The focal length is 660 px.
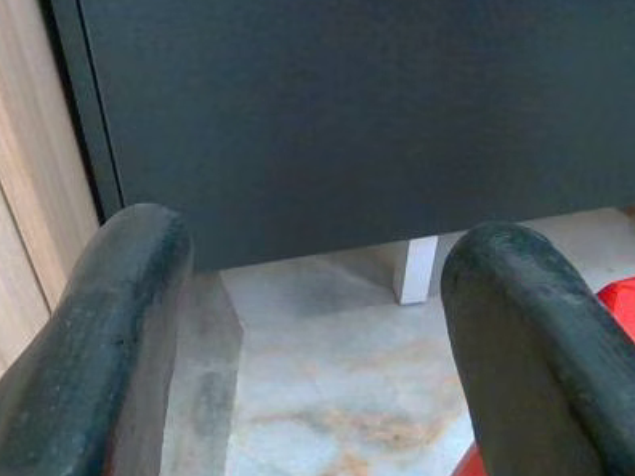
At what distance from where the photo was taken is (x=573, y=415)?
67 mm

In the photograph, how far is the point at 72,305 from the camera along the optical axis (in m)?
0.070

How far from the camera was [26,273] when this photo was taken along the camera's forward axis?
35.9 cm

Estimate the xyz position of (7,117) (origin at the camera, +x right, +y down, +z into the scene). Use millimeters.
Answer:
(-152, -59, 305)

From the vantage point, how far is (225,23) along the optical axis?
0.466 metres

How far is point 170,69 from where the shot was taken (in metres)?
0.480

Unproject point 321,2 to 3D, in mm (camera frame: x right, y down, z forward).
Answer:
(2, -173, 476)

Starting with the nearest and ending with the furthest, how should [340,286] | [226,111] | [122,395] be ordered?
[122,395] → [226,111] → [340,286]

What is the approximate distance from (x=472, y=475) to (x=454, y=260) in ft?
1.145

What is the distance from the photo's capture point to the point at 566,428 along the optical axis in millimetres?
69

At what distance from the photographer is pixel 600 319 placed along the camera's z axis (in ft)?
0.249

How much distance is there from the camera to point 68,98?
1.562 feet

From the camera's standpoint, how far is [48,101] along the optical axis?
0.411m

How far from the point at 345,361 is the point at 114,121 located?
456 millimetres

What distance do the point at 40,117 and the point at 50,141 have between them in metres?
0.026

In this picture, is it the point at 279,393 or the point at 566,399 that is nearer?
the point at 566,399

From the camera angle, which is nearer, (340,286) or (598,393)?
(598,393)

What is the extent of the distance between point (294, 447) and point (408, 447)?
0.128m

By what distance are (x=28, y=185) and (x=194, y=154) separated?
8.57 inches

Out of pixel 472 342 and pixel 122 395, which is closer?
pixel 122 395

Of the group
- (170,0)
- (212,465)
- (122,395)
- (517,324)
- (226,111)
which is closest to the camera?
(122,395)

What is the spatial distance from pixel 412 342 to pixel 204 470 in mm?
312

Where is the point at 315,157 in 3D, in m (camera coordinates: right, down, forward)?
(-0.003, -0.070, 0.571)
